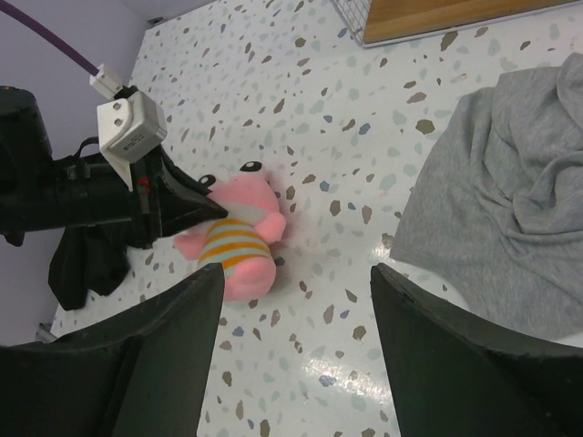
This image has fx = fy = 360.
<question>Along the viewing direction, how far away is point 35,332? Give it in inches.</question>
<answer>29.2</answer>
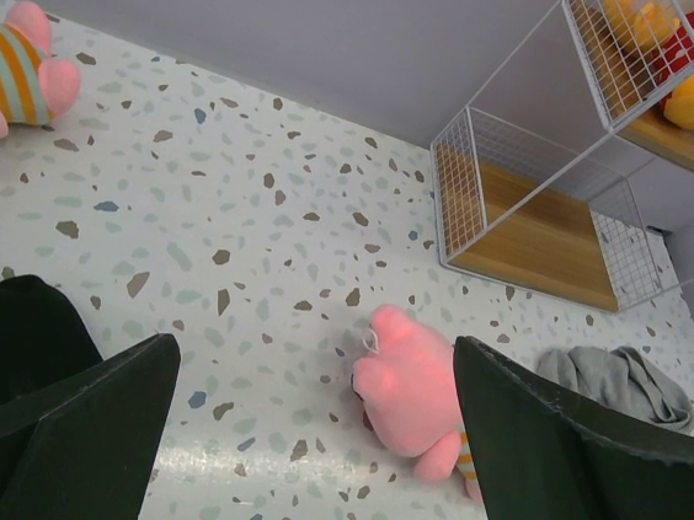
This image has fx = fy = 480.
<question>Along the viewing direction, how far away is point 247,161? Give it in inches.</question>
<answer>20.5</answer>
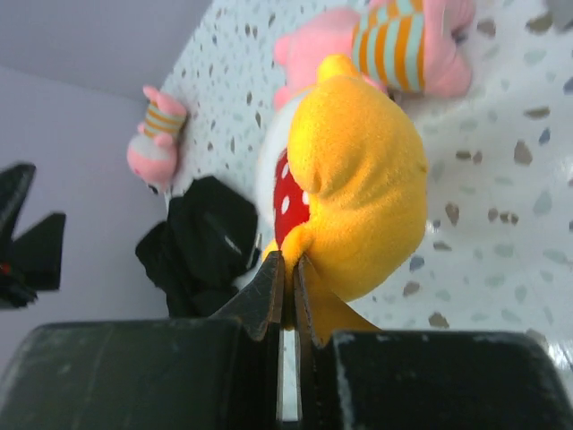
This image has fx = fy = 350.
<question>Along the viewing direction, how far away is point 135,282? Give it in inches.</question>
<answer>27.3</answer>
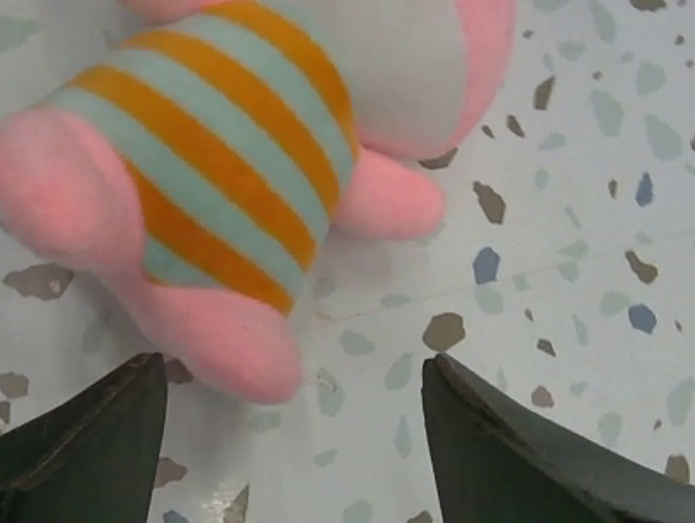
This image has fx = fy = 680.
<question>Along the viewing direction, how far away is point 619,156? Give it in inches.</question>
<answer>12.2</answer>
